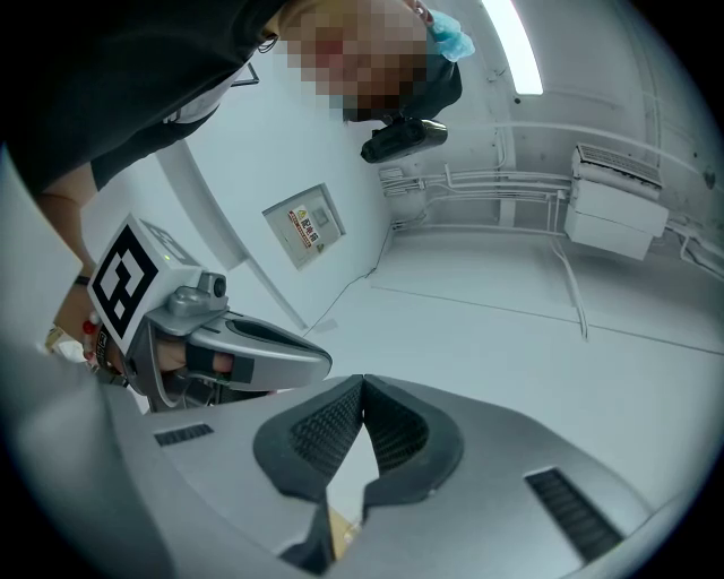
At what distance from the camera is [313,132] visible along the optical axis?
102.0 centimetres

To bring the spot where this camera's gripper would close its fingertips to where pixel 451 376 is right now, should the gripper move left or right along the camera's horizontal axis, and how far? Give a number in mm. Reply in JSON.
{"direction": "right", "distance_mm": 464}

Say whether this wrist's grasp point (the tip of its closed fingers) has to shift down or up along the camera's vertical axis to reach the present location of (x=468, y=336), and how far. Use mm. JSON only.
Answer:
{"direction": "down", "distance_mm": 228}

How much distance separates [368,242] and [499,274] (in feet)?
4.03

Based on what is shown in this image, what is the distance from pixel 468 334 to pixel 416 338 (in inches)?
12.63

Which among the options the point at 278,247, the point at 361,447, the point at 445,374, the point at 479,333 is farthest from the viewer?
the point at 278,247

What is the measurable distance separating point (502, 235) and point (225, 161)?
2291 millimetres

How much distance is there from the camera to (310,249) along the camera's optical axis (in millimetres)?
1237

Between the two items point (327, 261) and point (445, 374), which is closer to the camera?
point (445, 374)

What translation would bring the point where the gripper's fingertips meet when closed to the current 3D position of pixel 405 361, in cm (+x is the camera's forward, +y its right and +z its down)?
(83.5, 24.6, 36.7)

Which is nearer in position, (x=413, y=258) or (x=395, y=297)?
(x=395, y=297)

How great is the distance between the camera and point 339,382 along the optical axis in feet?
0.30

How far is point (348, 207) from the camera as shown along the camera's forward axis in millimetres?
1434

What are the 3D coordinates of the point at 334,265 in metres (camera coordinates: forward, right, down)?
(1.394, -0.251, -0.201)

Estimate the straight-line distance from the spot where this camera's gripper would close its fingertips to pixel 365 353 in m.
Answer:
1.02

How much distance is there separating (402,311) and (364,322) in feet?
0.95

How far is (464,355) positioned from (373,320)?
656 mm

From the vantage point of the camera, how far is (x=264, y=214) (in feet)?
3.02

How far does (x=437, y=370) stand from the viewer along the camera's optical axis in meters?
0.84

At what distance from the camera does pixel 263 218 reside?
89.9 cm

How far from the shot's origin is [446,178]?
4.603ft

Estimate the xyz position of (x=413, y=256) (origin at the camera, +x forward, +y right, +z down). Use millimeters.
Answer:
(1739, 513, -350)

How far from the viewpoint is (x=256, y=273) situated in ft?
3.13

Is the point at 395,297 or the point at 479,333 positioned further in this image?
the point at 395,297

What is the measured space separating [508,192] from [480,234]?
1.653ft

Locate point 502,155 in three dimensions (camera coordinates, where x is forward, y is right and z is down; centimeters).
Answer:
(103.8, 123.7, -120.1)

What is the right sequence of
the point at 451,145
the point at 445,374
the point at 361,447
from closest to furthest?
the point at 361,447, the point at 445,374, the point at 451,145
